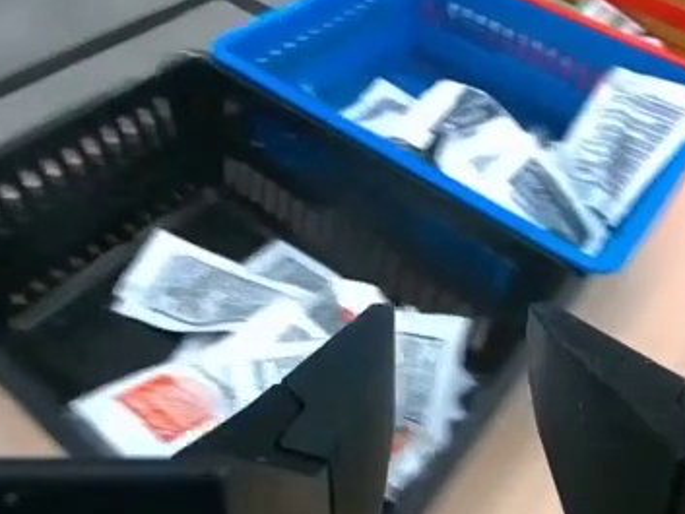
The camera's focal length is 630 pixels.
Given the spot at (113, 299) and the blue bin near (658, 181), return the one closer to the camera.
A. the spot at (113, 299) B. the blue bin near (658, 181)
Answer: B. the blue bin near (658, 181)
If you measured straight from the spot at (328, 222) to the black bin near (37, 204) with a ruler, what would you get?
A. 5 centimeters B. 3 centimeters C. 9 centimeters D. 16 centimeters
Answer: C. 9 centimeters
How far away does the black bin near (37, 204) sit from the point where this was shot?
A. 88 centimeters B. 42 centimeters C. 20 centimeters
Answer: C. 20 centimeters
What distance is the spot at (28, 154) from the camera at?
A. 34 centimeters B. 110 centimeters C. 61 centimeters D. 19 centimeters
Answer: D. 19 centimeters
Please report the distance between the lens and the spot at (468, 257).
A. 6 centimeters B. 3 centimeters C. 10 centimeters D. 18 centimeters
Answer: D. 18 centimeters
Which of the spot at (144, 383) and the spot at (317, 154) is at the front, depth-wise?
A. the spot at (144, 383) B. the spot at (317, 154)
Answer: A. the spot at (144, 383)
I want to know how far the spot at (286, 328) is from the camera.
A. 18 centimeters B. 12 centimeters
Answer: A. 18 centimeters
